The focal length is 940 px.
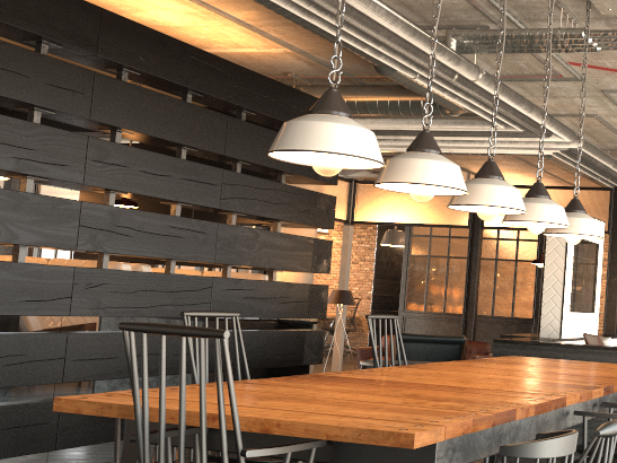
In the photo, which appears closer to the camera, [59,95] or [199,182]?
[59,95]

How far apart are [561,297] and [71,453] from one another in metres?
4.55

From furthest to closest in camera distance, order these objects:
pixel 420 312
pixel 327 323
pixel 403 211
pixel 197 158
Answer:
1. pixel 327 323
2. pixel 420 312
3. pixel 403 211
4. pixel 197 158

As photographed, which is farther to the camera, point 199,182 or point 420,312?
point 420,312

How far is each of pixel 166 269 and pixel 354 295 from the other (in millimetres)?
12203

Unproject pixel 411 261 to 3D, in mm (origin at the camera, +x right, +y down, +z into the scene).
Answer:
(1503, 447, 14360)

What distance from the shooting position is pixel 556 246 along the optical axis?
8.97 m

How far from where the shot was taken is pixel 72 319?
6.28 metres

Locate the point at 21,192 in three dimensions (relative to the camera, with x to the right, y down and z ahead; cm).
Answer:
(-147, -21, 589)

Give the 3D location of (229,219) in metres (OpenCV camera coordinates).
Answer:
(-0.54, -0.09, 7.59)

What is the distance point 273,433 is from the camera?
2.70m

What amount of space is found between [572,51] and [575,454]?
3.08 meters

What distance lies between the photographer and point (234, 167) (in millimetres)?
7609

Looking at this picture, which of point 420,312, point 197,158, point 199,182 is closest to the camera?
point 199,182

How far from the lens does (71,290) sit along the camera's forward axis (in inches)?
244

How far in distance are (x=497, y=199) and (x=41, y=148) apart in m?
2.92

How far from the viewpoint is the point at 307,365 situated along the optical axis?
8.35 meters

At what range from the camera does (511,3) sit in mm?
6103

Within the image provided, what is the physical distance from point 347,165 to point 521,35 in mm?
3192

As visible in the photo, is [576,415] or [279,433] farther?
[576,415]

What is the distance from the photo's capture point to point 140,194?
21.7 feet

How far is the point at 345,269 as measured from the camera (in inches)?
538

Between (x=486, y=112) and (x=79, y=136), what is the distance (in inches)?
130
